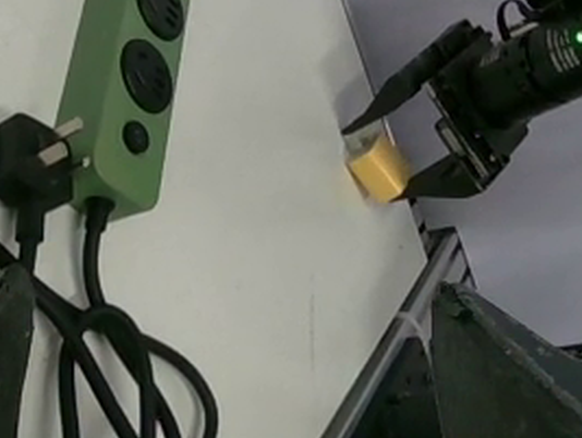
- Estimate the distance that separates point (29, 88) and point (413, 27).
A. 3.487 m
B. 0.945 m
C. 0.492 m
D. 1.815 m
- C.
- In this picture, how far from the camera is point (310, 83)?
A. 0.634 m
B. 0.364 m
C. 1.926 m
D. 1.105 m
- A.
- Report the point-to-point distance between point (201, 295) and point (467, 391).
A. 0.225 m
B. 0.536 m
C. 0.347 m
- C.
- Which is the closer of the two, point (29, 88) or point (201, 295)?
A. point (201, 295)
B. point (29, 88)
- B.
